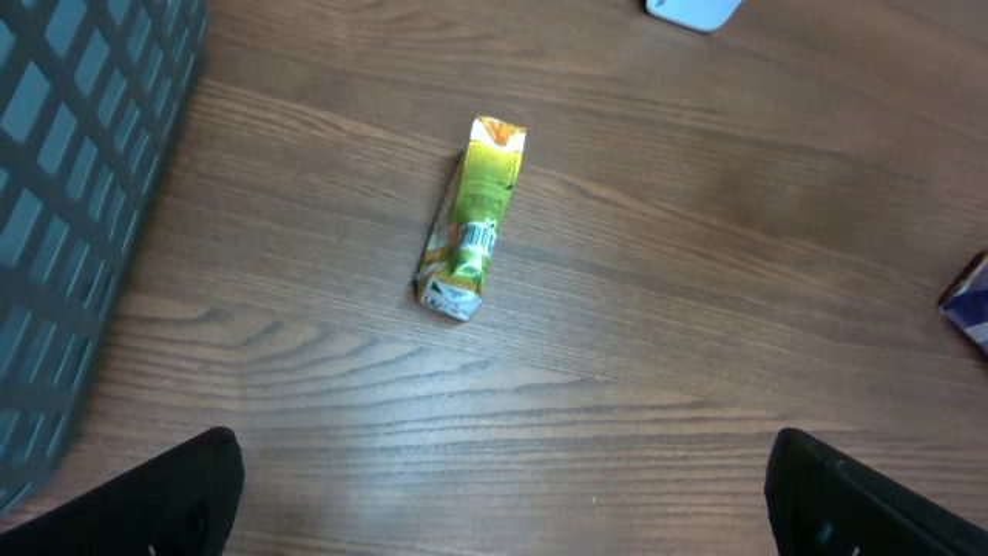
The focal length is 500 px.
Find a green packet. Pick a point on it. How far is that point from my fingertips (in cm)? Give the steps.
Where the fingertips would meet: at (490, 456), depth ~ 9.5 cm
Green packet: at (451, 278), depth ~ 30.9 cm
Forward = object depth - fingertip depth = 30.9 - 9.5 = 21.4 cm
Right of the fingertips ~ -2.6 cm
Down from the fingertips ~ -3.4 cm
Total distance = sqrt(forward**2 + right**2 + down**2) = sqrt(21.4**2 + (-2.6)**2 + (-3.4)**2) = 21.8 cm
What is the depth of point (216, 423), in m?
0.295
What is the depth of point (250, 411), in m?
0.301
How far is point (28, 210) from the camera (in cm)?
18.5
